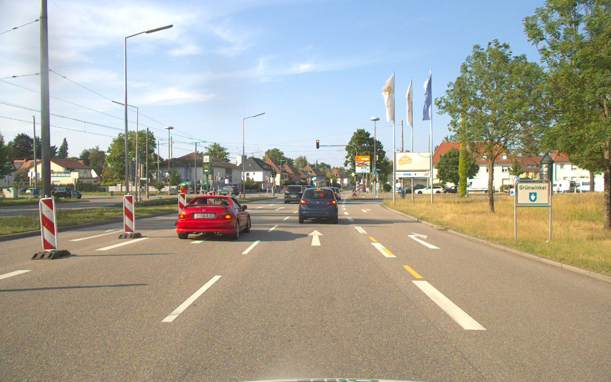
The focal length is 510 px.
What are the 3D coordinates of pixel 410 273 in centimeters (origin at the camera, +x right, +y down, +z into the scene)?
(178, 146, 919)

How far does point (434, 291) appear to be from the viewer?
25.1 feet

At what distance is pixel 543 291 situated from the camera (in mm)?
7807

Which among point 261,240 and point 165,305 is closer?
point 165,305

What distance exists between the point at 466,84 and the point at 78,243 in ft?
74.2

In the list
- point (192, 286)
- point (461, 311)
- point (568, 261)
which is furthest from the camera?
point (568, 261)

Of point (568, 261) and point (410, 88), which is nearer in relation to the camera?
point (568, 261)

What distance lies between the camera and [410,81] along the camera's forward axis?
157 ft

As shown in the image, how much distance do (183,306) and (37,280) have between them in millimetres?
3144

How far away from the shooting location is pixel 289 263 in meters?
10.2

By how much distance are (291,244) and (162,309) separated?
767 centimetres

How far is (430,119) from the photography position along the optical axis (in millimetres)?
44679

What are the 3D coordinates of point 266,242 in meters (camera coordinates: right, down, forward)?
(-1.20, 1.42, 14.13)

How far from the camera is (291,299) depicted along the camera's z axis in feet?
22.6

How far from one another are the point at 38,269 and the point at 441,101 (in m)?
26.3

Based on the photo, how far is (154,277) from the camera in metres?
8.46

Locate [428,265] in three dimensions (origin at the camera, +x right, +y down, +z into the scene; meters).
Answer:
(2.37, 1.47, 10.30)

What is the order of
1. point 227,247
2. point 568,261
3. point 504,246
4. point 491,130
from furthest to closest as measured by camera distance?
point 491,130, point 504,246, point 227,247, point 568,261

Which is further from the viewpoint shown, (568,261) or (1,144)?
(1,144)

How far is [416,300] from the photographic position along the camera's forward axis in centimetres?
705

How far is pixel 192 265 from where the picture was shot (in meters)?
9.76

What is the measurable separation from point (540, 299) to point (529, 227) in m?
11.5

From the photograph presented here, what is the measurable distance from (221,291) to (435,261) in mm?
5196
